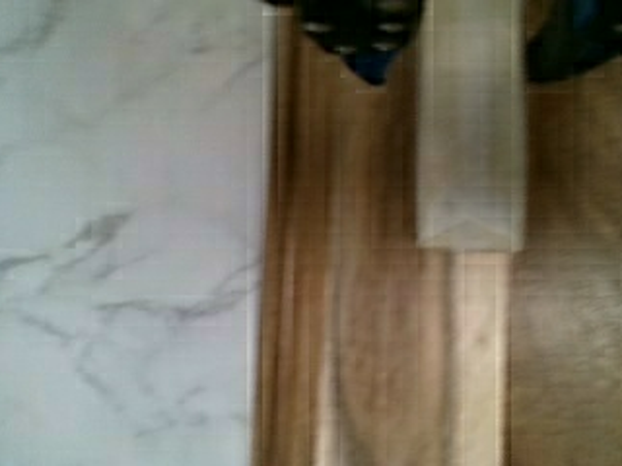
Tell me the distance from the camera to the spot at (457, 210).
177 mm.

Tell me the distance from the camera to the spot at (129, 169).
275 mm.

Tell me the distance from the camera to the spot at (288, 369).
231 mm.

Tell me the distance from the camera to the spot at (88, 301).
282 mm.

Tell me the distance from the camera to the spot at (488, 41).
177 mm.

